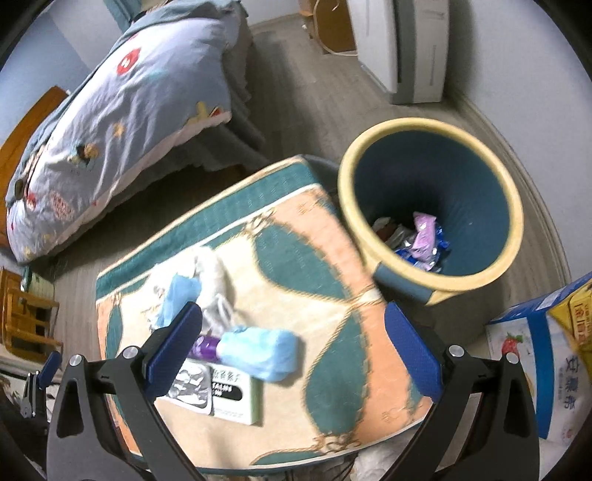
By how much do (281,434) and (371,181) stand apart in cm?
37.4

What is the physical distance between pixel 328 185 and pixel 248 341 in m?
0.32

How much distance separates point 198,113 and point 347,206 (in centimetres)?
31.3

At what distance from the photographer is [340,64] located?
0.86m

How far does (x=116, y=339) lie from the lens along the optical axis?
11.81 inches

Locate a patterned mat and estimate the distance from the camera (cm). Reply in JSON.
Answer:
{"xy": [314, 259], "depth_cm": 26.5}

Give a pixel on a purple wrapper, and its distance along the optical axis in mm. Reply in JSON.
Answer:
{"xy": [207, 346], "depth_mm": 233}

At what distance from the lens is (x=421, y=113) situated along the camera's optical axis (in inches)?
24.23

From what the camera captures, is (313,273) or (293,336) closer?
(293,336)

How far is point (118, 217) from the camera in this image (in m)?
0.82

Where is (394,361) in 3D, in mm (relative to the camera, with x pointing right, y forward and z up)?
(105, 196, -123)

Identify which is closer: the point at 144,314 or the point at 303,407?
the point at 303,407

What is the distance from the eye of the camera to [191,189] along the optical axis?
2.365 feet

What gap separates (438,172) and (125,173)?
692 millimetres

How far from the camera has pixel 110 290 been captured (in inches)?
13.59

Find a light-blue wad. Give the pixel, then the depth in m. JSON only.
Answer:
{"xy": [259, 350], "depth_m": 0.210}

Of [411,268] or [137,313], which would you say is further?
[137,313]

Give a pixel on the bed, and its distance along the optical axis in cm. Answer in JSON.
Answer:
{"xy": [122, 111], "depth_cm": 32.6}

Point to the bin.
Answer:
(514,207)

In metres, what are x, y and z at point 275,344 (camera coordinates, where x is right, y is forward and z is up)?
(-0.018, 0.209, -0.100)

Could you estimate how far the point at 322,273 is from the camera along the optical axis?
10.08 inches

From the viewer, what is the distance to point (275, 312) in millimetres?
255
